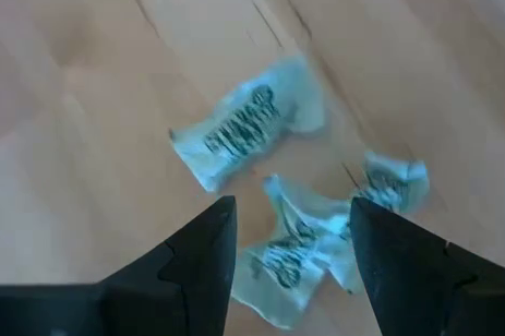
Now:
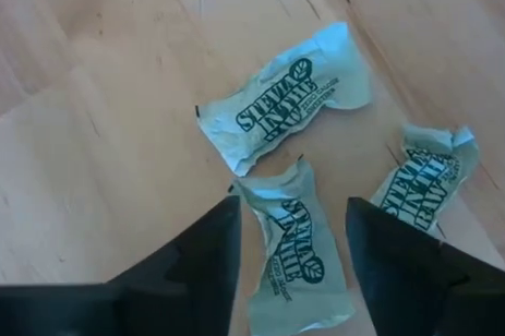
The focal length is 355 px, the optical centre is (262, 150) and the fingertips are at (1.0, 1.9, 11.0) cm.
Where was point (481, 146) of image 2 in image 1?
[430, 176]
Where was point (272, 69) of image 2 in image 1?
[236, 97]
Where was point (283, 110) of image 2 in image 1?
[246, 133]
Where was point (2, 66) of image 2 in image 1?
[1, 93]
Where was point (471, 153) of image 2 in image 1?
[422, 184]
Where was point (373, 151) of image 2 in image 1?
[331, 170]
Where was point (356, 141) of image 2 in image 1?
[315, 161]
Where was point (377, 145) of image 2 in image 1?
[335, 165]
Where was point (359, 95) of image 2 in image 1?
[315, 120]
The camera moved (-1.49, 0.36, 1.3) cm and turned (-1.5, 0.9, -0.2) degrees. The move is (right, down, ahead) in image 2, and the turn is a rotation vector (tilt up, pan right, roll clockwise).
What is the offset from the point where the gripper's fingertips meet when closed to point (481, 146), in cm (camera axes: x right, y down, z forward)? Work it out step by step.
Match in image 1: (430, 176)
Lens distortion: small
With the camera's turn undone = (430, 176) rotated by (1.5, -0.9, 0.2) degrees = (423, 167)
Disparity in x = 423 - 481 = -58 px
Pixels from centre = 423 - 262 = 161 px
Depth = (focal length × move right - pixels from centre × move ahead) / disparity = (355 × (-1.49) - 161 × 1.3) / (-58) = (-528.95 - 209.3) / (-58) = -738.25 / (-58) = 12.7 cm
Right of the camera = (x - centre x) × depth / focal length = (481 - 262) × 12.7 / 355 = 7.8 cm
Down from the camera = (y - centre y) × depth / focal length = (146 - 150) × 12.7 / 355 = -0.1 cm
Offset = (right, down, depth) - fingertips = (7.8, -0.1, 12.7) - (1.0, 1.9, 11.0) = (6.8, -2.0, 1.7) cm
Would closing now pinch that exact spot? no
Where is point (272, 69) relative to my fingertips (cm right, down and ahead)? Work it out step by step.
Match in image 1: (236, 97)
Lens distortion: small
With the camera's turn undone = (236, 97) rotated by (1.5, -0.9, 0.2) degrees = (230, 87)
Disparity in x = 230 - 272 = -42 px
Pixels from centre = 230 - 262 = -32 px
Depth = (focal length × move right - pixels from centre × move ahead) / disparity = (355 × (-1.49) - (-32) × 1.3) / (-42) = (-528.95 - (-41.6)) / (-42) = -487.35 / (-42) = 11.6 cm
Right of the camera = (x - centre x) × depth / focal length = (272 - 262) × 11.6 / 355 = 0.3 cm
Down from the camera = (y - centre y) × depth / focal length = (69 - 150) × 11.6 / 355 = -2.6 cm
Offset = (right, down, depth) - fingertips = (0.3, -2.6, 11.6) - (1.0, 1.9, 11.0) = (-0.7, -4.5, 0.6) cm
Would closing now pinch that exact spot? no
